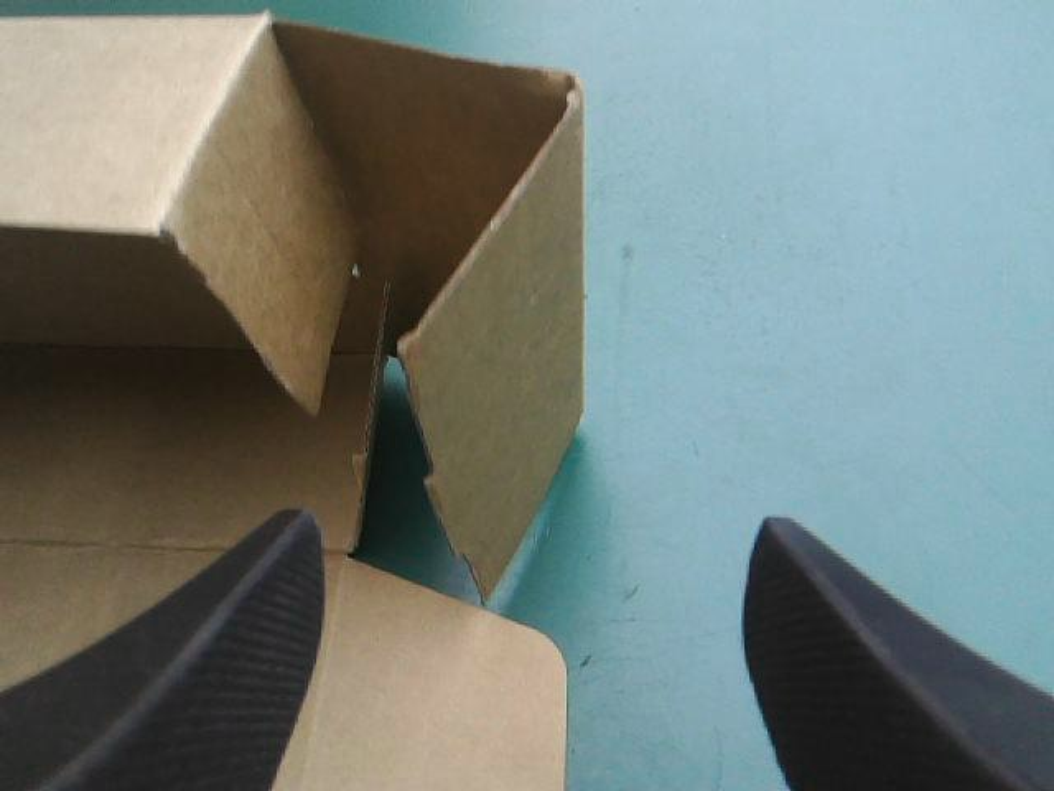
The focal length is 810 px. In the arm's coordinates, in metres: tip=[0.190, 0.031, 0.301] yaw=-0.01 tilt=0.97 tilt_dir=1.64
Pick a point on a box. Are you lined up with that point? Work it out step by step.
Box: pixel (323, 163)
Going straight down, the gripper lands at: (591, 782)
Gap right in the image ≈ -0.089 m
Gap up in the image ≈ 0.191 m
Image right, in the arm's axes = (cos(yaw), sin(yaw)) = (cos(-0.01), sin(-0.01)) = (1.000, -0.010)
Image up, in the arm's axes = (-sin(yaw), cos(yaw)) = (0.010, 1.000)
Move = gap right * image right + gap up * image up = -0.089 * (1.000, -0.010) + 0.191 * (0.010, 1.000) = (-0.087, 0.192) m
Target = tip + move = (0.190, 0.031) + (-0.087, 0.192) = (0.103, 0.223) m
Length of the move = sqrt((-0.087)^2 + 0.192^2) = 0.211 m
Lined up (within 0.02 m)? 0.211 >= 0.02, so no
